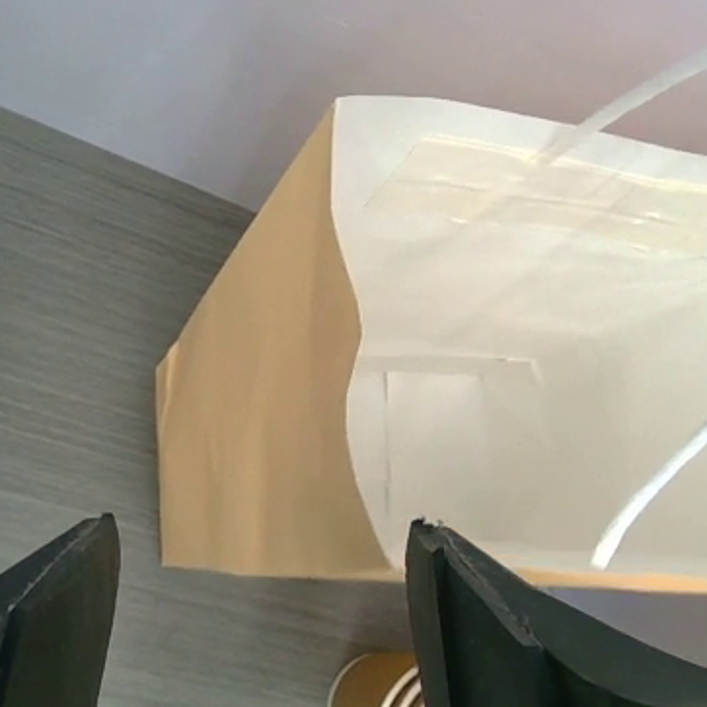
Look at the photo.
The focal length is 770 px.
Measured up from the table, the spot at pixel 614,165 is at 271 mm.
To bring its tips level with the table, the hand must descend 277 mm.
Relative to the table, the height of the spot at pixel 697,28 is 244 mm.
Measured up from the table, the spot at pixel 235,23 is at 145 mm.
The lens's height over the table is 420 mm.
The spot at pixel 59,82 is 47 mm above the table.
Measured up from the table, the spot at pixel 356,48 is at 163 mm.
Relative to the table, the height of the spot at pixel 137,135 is 29 mm.
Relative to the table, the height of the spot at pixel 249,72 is 120 mm.
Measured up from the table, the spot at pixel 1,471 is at 0 mm.
